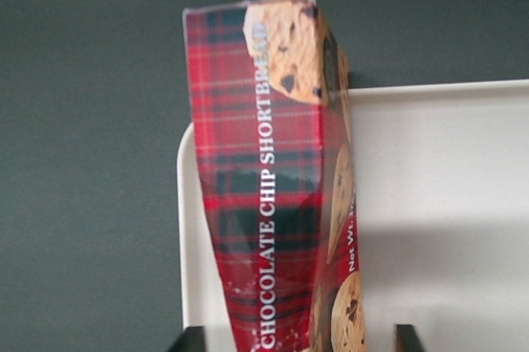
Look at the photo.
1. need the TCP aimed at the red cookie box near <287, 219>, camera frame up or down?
Up.
